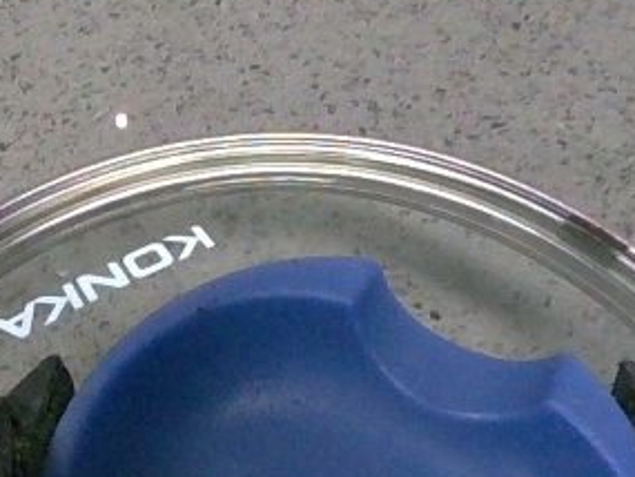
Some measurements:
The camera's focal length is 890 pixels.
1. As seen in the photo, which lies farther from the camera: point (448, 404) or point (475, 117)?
point (475, 117)
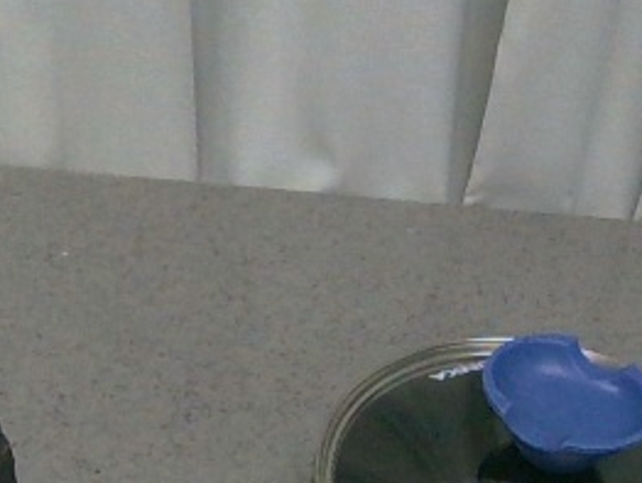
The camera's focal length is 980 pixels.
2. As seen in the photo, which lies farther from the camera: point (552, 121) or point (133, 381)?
point (552, 121)
